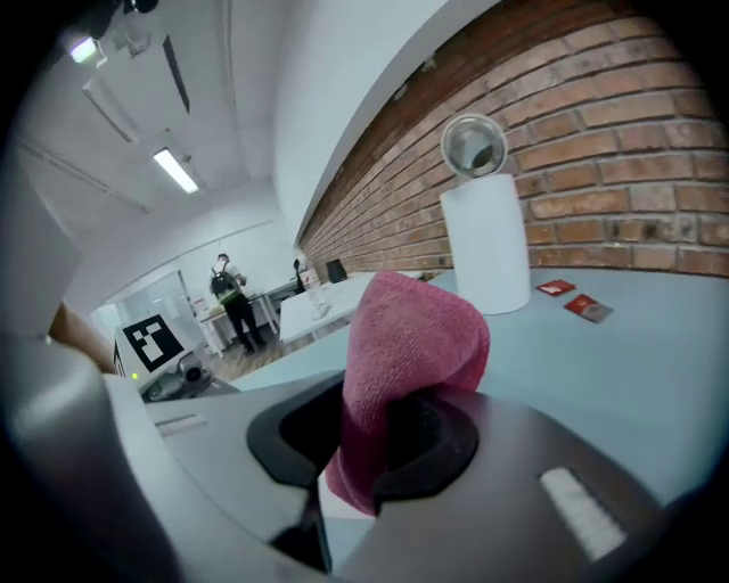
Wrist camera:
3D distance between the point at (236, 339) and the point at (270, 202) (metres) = 3.05
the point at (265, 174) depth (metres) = 3.07
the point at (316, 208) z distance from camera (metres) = 1.68
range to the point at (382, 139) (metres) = 0.60
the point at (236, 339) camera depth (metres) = 3.00
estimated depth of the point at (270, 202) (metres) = 3.26
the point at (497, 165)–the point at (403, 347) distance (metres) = 0.38
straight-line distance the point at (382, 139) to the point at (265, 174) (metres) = 3.85
